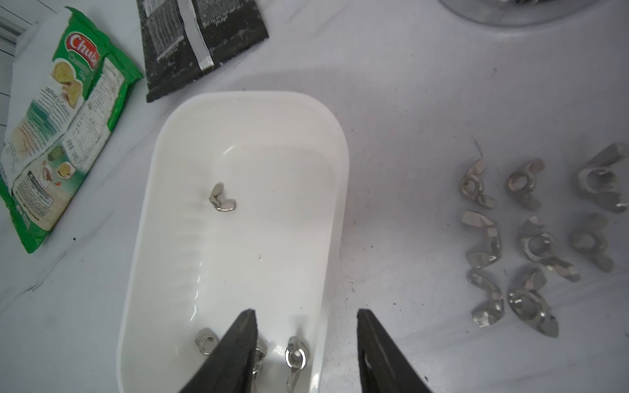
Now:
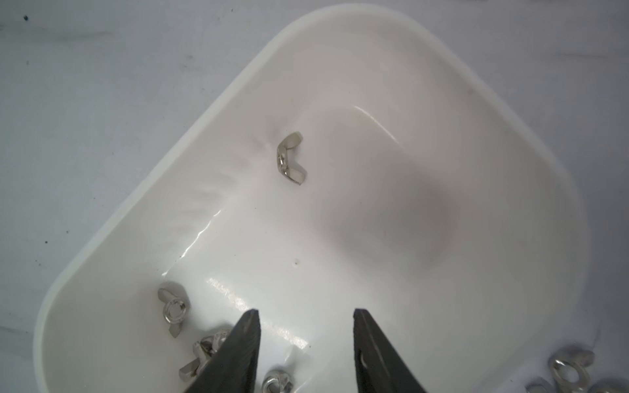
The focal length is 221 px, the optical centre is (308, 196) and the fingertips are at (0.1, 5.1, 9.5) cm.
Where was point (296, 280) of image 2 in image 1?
[269, 268]
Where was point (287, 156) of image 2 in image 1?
[218, 199]
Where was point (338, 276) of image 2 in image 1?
[291, 245]
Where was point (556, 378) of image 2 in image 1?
[466, 195]
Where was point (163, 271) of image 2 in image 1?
[188, 323]
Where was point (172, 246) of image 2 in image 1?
[187, 304]
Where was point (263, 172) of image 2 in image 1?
[212, 218]
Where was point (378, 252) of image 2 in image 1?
[304, 210]
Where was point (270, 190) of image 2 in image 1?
[221, 226]
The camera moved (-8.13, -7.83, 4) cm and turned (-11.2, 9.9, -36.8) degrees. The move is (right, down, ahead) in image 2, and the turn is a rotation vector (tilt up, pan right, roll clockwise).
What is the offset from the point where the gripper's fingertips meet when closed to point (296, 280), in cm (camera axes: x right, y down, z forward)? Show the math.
In image 1: (269, 268)
Lens distortion: small
With the camera's turn undone = (269, 268) rotated by (11.2, -9.9, 36.8) degrees = (209, 178)
Parallax in y = 178 - 280 = -102 px
Pixels from centre = 178 - 196 = -18 px
Depth = (focal length * move down - pixels from centre * move ahead) / parallax = (221 * (-7.83) - (-18) * 4) / (-102) = (-1730.43 - (-72)) / (-102) = -1658.43 / (-102) = 16.3 cm
Right of the camera ≈ -0.8 cm
Down from the camera ≈ 5.8 cm
Offset = (right, down, depth) - fingertips = (-0.8, 5.8, 16.3) - (0.1, 5.1, 9.5) = (-0.9, 0.7, 6.8) cm
Would the fingertips close on that exact spot? no
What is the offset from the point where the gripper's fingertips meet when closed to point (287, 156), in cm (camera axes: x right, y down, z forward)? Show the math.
In image 1: (218, 199)
Lens distortion: small
With the camera's turn undone = (218, 199) rotated by (11.2, -9.9, 36.8) degrees = (200, 81)
Parallax in x = 200 - 287 = -87 px
Pixels from centre = 200 - 308 = -108 px
Depth = (focal length * move right - pixels from centre * move ahead) / parallax = (221 * (-8.13) - (-108) * 4) / (-87) = (-1796.73 - (-432)) / (-87) = -1364.73 / (-87) = 15.7 cm
Right of the camera = (x - centre x) * depth / focal length = (287 - 308) * 15.7 / 221 = -1.5 cm
Down from the camera = (y - centre y) * depth / focal length = (156 - 196) * 15.7 / 221 = -2.8 cm
Offset = (right, down, depth) - fingertips = (-1.5, -2.8, 15.7) - (0.1, 5.1, 9.5) = (-1.6, -7.9, 6.2) cm
Would the fingertips close on that exact spot? no
